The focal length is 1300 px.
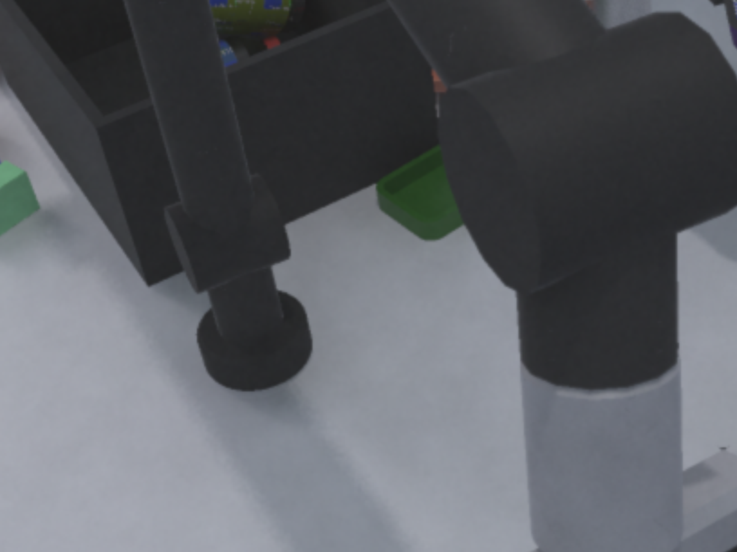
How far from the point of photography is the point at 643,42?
388 mm

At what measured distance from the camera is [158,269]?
112.2 cm

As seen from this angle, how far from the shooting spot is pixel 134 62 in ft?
4.580

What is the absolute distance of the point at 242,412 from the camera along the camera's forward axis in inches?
39.60

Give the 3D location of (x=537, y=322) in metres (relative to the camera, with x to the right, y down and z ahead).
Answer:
(0.053, 0.015, 0.412)

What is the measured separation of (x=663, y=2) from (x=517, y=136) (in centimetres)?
105.4

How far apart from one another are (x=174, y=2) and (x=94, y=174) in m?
0.348

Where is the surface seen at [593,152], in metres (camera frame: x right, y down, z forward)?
(0.064, -0.035, 0.370)

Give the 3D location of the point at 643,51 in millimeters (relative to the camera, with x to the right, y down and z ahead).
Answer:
(81, -66, 384)

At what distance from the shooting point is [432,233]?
1.120 meters

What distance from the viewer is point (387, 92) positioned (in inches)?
44.96

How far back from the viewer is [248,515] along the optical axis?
0.931 m

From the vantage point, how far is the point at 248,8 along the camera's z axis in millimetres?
1260

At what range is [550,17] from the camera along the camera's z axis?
0.396 meters
